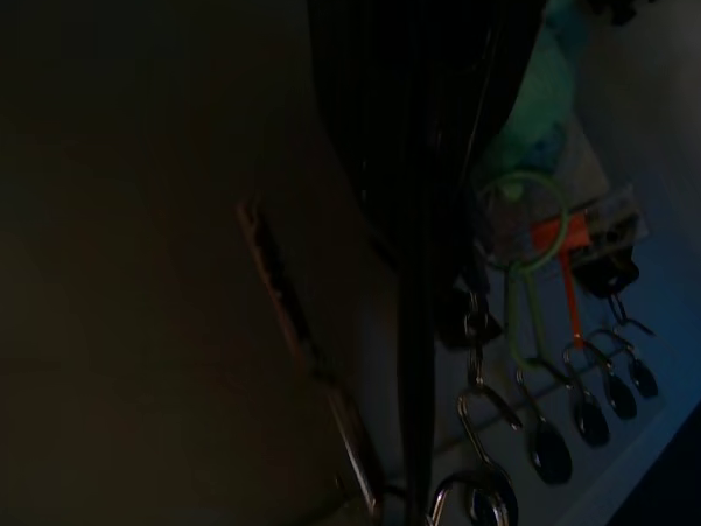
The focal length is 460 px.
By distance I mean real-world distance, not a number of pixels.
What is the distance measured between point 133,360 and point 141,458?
0.019 metres

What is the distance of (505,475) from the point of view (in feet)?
0.484

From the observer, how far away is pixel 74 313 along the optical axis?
0.294ft

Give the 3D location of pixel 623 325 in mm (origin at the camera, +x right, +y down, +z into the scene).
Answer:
(160, 37, 265)

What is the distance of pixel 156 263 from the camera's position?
0.339 feet

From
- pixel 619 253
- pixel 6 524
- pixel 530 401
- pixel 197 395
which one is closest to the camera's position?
pixel 6 524

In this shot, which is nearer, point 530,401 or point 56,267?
point 56,267

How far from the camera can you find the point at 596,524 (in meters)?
0.169

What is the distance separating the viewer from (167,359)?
98 millimetres

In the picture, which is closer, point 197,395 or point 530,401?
point 197,395

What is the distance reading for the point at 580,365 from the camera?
212 mm

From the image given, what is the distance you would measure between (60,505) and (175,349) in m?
0.034

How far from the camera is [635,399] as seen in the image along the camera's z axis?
0.233 metres

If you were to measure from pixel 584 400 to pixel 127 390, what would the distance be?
18.7cm

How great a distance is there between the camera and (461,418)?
0.146 m

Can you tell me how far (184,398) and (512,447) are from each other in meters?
0.114

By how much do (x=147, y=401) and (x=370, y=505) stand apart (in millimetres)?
59

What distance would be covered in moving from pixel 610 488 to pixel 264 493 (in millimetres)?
158

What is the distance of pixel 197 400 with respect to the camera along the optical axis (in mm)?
98

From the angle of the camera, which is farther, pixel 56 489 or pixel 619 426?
pixel 619 426

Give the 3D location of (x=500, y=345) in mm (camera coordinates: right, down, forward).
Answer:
(58, 32, 177)

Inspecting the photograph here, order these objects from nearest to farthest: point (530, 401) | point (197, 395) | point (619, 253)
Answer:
1. point (197, 395)
2. point (530, 401)
3. point (619, 253)

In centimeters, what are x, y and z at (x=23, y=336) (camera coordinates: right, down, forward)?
(-5.8, 1.3, 8.3)
